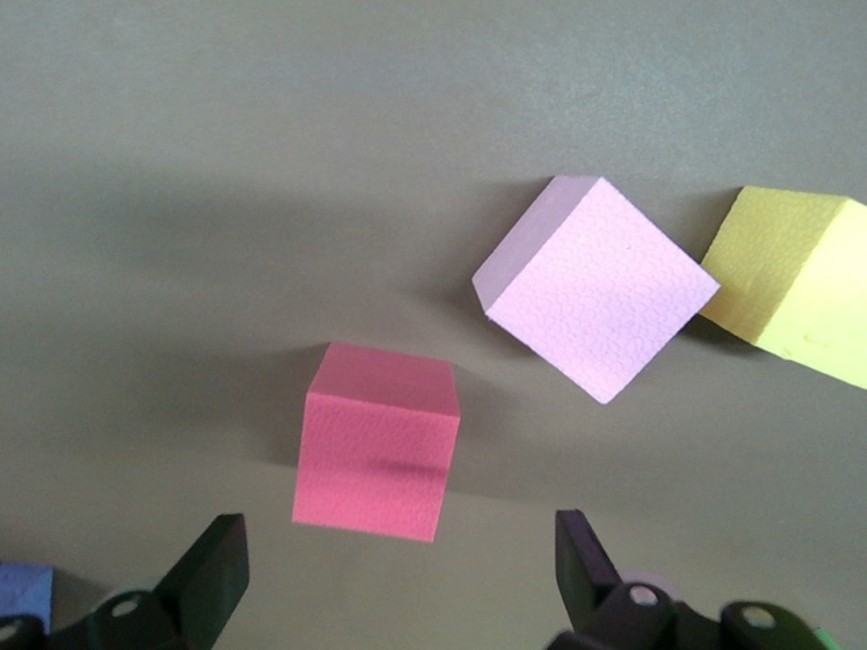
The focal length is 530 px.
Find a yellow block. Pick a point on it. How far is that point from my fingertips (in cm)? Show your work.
Where the fingertips would meet: pixel (402, 518), depth ≈ 16.4 cm
Yellow block: pixel (787, 256), depth ≈ 19.4 cm
Forward = object depth - fingertip depth = 19.4 - 16.4 = 3.0 cm
Right of the fingertips ≈ 14.2 cm
Down from the fingertips ≈ -8.6 cm
Straight-line distance = √(forward² + right² + down²) = √(3.0² + 14.2² + (-8.6)²) = 16.9 cm
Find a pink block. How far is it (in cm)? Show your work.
Position in the image: (585, 280)
Edges: (531, 348), (648, 220)
Size in the image = √((648 - 531)² + (348 - 220)²) = 173 px
Real size ≈ 5.9 cm
Depth = focal length · real size / size in the image = 530 · 5.9 / 173 = 18.1 cm
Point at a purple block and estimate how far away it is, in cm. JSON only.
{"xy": [25, 582], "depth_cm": 27.6}
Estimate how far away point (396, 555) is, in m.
0.292
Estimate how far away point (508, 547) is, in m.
0.292
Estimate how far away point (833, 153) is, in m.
0.231
